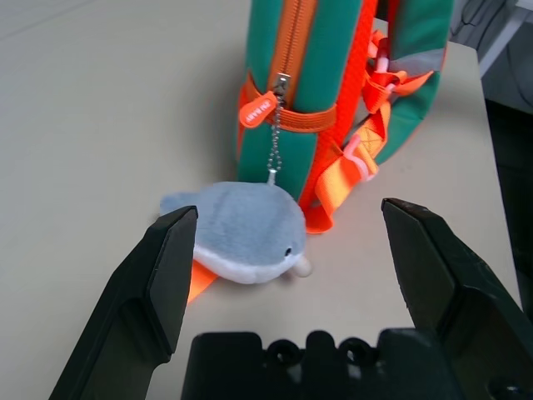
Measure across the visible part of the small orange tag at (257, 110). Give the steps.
Physical size: about 2.6 cm
Edge pixels: (240, 122), (277, 99)
Apparent size = sqrt((277 - 240)^2 + (122 - 99)^2) = 44 px
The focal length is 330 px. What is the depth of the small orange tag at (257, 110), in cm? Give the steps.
Depth = focal length * physical size / apparent size = 330 * 2.6 / 44 = 19.5 cm
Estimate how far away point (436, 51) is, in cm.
24.1
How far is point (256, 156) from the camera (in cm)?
23.3
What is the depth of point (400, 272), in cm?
10.8
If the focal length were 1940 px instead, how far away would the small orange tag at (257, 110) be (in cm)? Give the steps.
Depth = focal length * physical size / apparent size = 1940 * 2.6 / 44 = 114.6 cm
